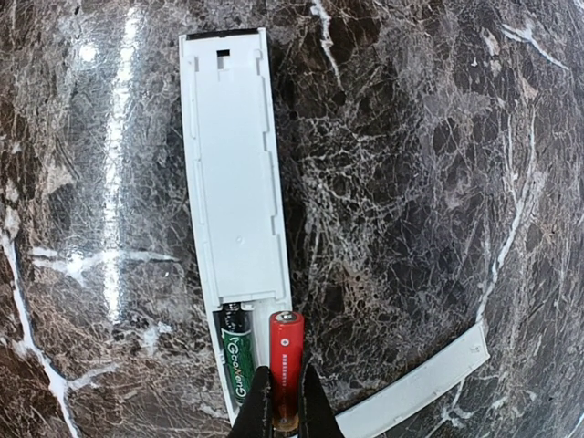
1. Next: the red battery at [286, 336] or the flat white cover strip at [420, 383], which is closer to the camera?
The red battery.
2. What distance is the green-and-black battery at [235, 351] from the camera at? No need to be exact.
The camera is 10 cm from the green-and-black battery at [235, 351].
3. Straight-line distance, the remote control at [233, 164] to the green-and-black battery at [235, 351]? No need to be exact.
Roughly 6 cm.
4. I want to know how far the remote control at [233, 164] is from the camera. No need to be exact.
9 cm.
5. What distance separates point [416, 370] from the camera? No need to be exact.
About 13 cm.
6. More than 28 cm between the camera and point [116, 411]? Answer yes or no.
no
